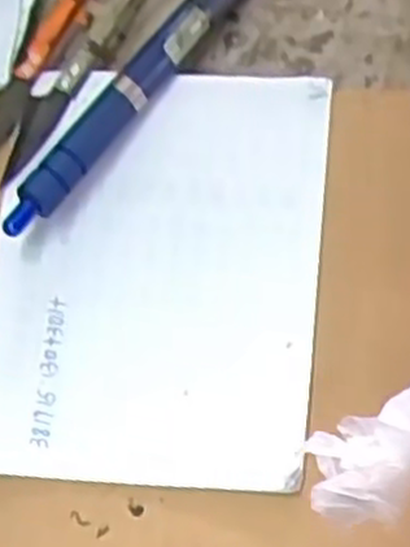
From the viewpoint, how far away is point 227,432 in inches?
9.82

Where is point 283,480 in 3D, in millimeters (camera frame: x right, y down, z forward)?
(20, 54, 238)

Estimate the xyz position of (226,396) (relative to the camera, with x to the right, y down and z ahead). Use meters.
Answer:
(0.006, 0.034, 0.254)

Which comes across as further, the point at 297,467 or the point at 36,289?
the point at 36,289

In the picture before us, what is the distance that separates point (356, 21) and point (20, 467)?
17.8cm

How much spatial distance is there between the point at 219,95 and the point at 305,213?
0.161 ft

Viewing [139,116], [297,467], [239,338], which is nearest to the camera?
[297,467]

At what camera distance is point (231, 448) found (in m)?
0.247

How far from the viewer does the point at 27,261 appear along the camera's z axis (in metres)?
0.280

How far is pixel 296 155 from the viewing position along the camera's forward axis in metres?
0.284

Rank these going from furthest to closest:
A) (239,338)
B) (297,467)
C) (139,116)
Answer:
(139,116) > (239,338) > (297,467)

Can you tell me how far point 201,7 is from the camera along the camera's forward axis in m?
0.302

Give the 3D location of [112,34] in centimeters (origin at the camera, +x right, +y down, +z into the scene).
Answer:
(-2.9, -7.6, 31.8)

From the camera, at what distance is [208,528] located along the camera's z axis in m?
0.241

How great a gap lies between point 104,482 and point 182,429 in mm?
26

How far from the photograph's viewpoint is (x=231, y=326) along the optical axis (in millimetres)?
264

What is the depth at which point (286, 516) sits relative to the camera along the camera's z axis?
0.785ft

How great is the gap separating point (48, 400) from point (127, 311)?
0.034m

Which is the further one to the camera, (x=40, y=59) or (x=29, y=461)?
(x=40, y=59)

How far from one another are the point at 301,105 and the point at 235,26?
45 millimetres

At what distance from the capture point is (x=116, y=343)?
0.878ft

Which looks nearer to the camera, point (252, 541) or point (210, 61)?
point (252, 541)

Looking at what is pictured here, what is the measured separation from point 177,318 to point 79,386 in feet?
0.110
